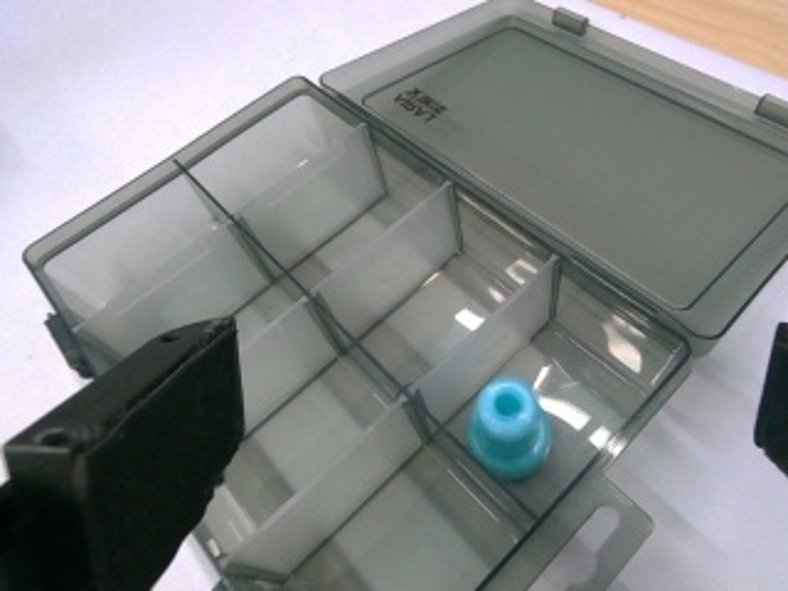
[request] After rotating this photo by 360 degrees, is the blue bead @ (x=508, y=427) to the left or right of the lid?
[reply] left
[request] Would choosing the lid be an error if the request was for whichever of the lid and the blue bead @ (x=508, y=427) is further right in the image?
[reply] no
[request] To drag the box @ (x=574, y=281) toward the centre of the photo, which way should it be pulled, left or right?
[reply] left
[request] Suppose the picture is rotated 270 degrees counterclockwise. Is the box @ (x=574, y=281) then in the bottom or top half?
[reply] bottom
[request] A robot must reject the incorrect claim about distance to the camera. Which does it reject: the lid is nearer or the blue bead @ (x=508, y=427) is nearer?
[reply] the lid is nearer
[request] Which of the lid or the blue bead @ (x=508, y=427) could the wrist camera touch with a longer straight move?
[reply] the lid
